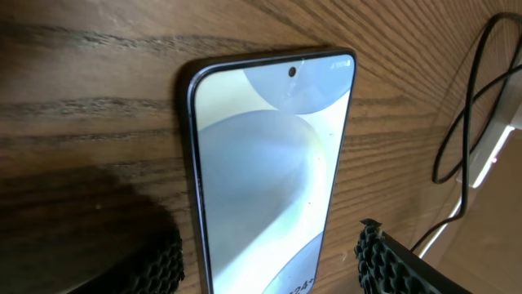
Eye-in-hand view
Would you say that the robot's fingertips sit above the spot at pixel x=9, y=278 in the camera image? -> Yes
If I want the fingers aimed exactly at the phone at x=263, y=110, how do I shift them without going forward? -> Right: 2 mm, up: 44 mm
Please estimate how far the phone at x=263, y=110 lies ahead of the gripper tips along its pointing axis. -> 14 mm
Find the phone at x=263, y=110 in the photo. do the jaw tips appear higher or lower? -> Lower
